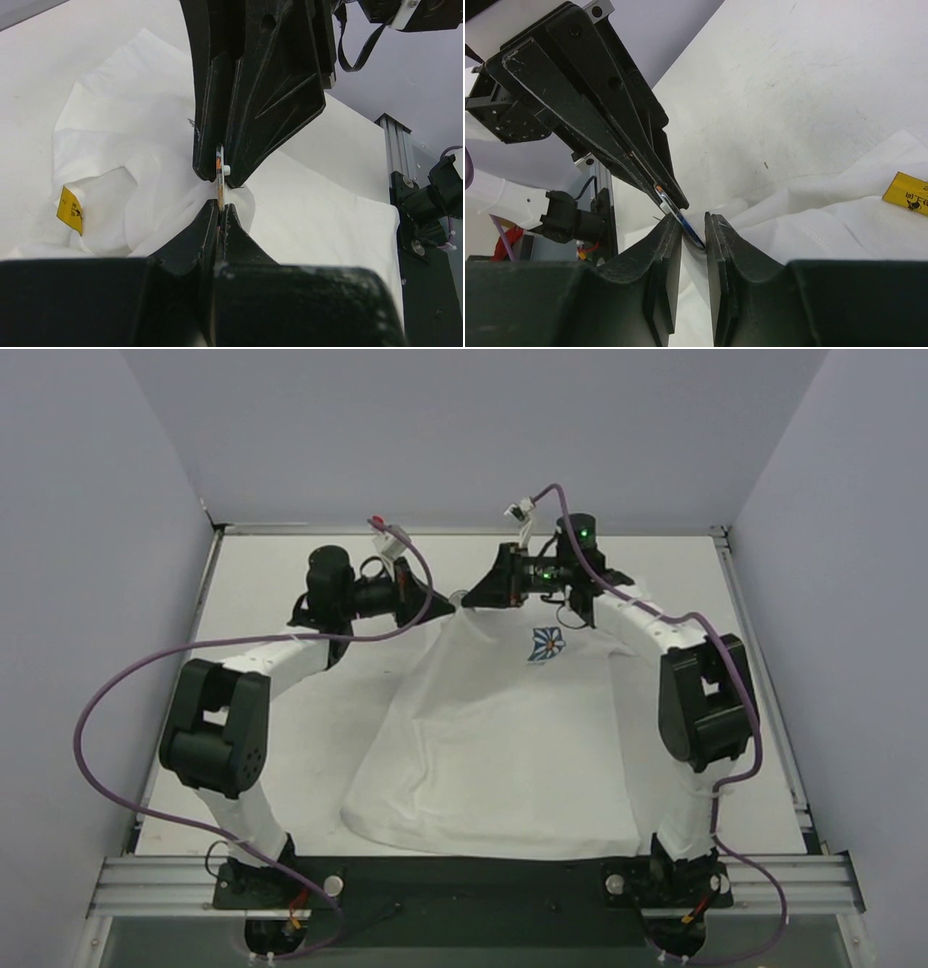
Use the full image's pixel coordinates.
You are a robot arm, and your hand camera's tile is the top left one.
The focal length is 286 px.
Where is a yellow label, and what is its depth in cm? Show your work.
Position in the image: (70, 210)
Edge pixels: (57, 210), (82, 210)
Size in pixels = 82 - 57 = 25 px
Real size ≈ 2.5 cm
Depth = focal length * real size / size in pixels = 286 * 2.5 / 25 = 28.6 cm
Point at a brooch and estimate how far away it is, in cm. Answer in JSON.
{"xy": [219, 173], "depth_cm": 14.7}
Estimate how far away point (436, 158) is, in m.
0.747
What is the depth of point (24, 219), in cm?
28.3
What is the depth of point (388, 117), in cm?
75.7
